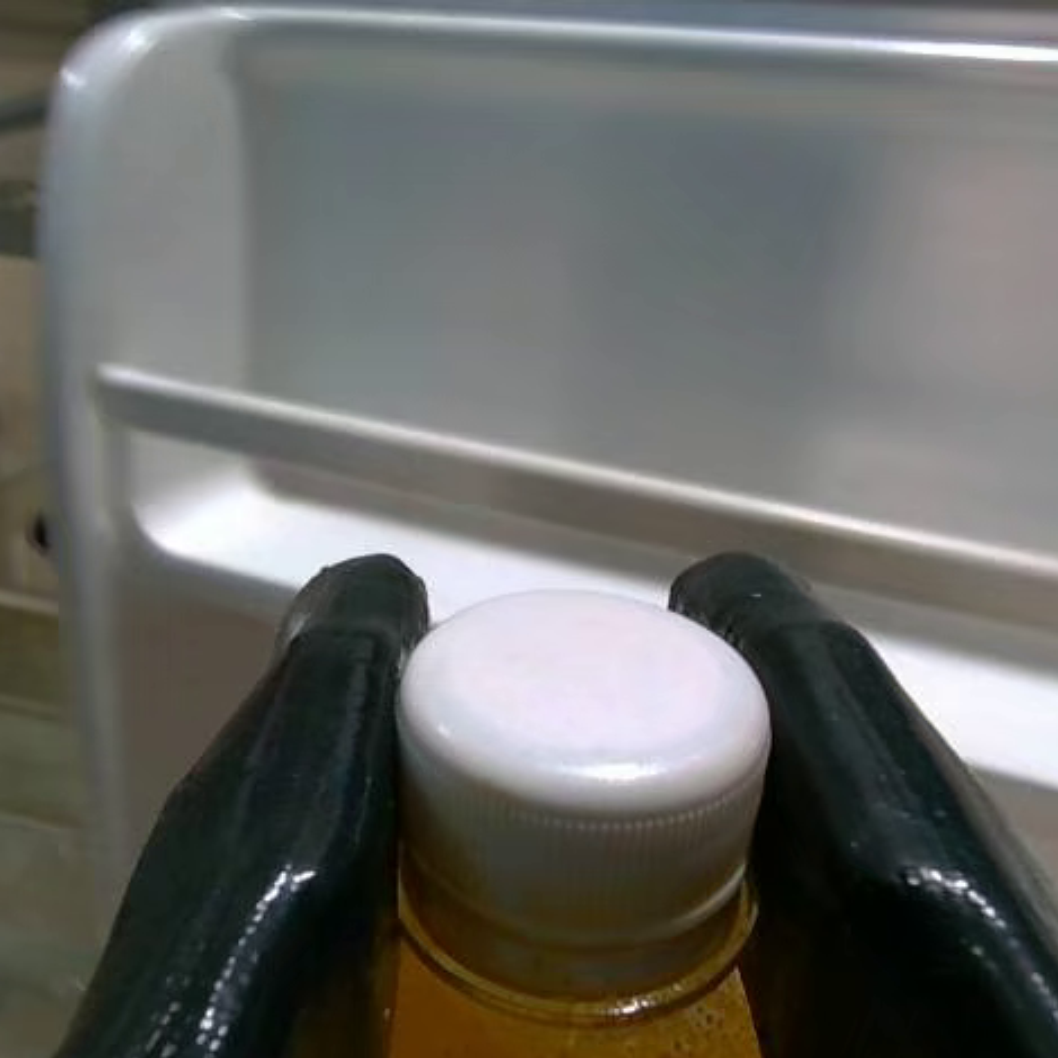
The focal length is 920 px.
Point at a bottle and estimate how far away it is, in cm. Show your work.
Position in the image: (588, 732)
Endpoints: (404, 835), (749, 839)
Apparent span = sqrt((749 - 404)**2 + (839 - 835)**2) = 345 px
Actual span ~ 2.5 cm
Depth = focal length * actual span / apparent span = 920 * 2.5 / 345 = 6.7 cm
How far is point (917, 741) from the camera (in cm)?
6.3
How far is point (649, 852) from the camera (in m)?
0.061
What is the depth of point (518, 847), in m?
0.062
